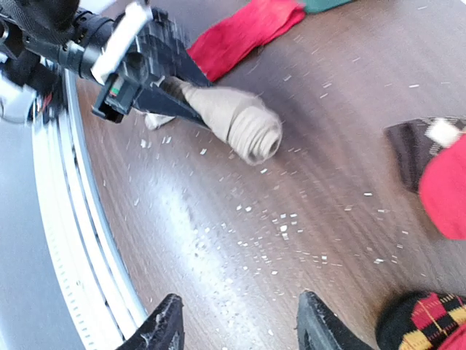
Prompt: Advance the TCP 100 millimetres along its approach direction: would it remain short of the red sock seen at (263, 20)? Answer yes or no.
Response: yes

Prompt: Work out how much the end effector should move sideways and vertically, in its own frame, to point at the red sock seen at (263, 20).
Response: Shift 3.6 centimetres right and 16.5 centimetres up.

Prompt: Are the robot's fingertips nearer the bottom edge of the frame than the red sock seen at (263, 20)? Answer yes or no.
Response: Yes.

